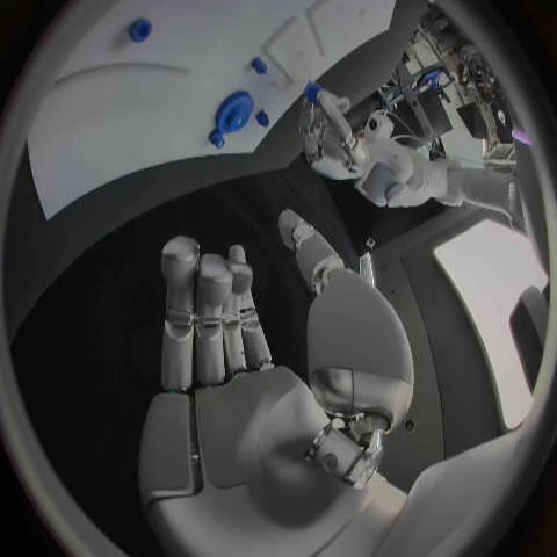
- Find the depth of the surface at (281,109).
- Its depth is about 25.3 cm.
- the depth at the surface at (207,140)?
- Around 19.9 cm.
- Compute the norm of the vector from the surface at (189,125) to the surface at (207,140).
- Close to 5.2 cm.
